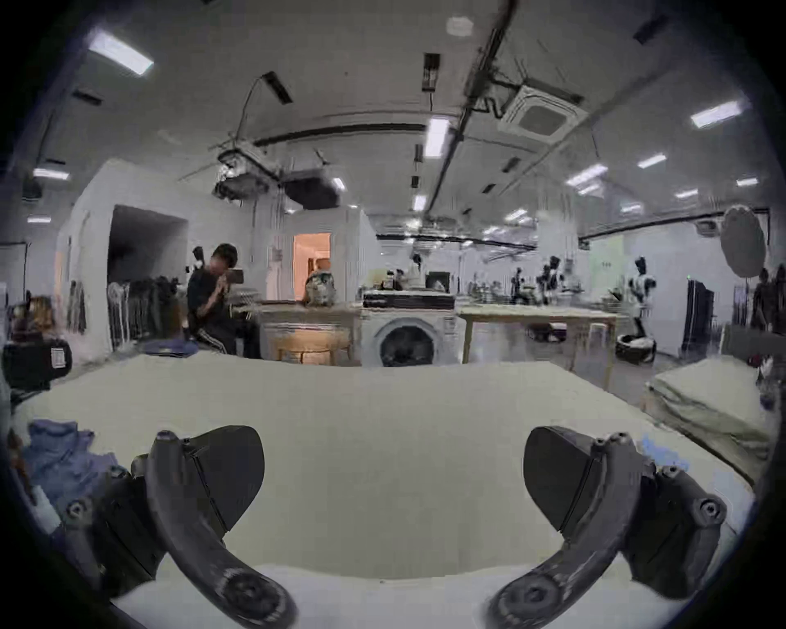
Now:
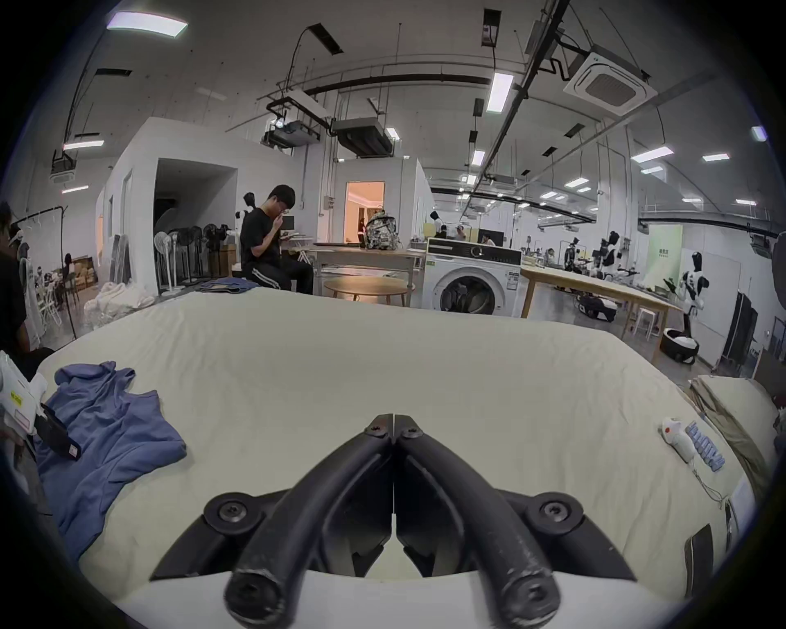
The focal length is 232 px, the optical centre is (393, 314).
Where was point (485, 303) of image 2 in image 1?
[428, 348]
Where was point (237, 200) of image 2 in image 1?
[187, 253]
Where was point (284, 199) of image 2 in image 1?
[228, 257]
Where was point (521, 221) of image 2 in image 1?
[467, 258]
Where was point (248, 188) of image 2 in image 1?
[198, 241]
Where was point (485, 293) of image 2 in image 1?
[426, 339]
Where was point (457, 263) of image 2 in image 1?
[392, 315]
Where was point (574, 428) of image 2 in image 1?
[493, 474]
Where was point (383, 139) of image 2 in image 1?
[328, 190]
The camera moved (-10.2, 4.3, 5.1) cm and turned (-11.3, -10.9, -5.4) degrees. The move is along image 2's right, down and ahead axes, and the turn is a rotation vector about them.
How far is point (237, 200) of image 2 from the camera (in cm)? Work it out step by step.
Match in image 1: (187, 253)
Lens distortion: too large to triangulate
Depth ≈ 383.9 cm
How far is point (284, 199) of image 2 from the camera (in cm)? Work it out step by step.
Match in image 1: (228, 257)
Lens distortion: too large to triangulate
Depth ≈ 158.5 cm
